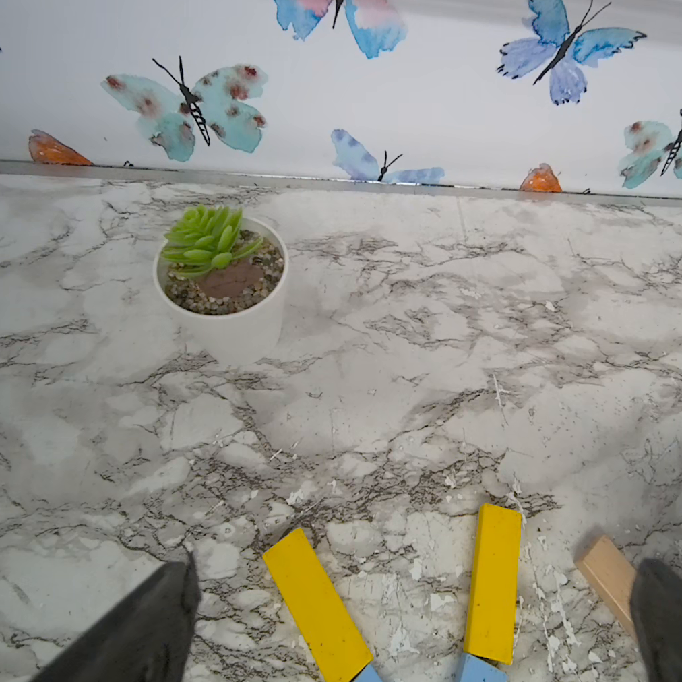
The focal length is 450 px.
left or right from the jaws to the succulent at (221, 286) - Left
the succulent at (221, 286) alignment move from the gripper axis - Left 12.9 centimetres; down 3.6 centimetres
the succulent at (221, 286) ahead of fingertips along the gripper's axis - 23.2 centimetres
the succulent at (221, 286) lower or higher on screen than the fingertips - Higher
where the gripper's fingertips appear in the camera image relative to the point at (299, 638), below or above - Above
